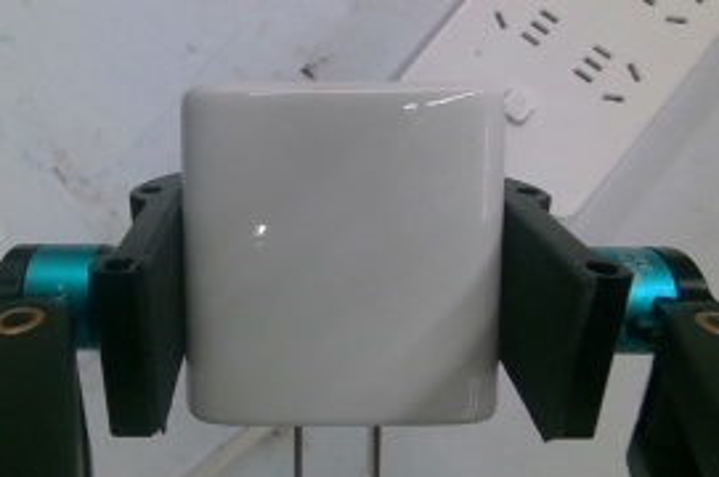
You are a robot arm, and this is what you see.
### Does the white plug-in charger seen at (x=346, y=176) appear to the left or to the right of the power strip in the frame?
left

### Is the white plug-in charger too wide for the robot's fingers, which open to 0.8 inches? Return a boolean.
true

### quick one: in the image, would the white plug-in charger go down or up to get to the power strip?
up

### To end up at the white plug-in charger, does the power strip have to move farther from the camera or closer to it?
closer

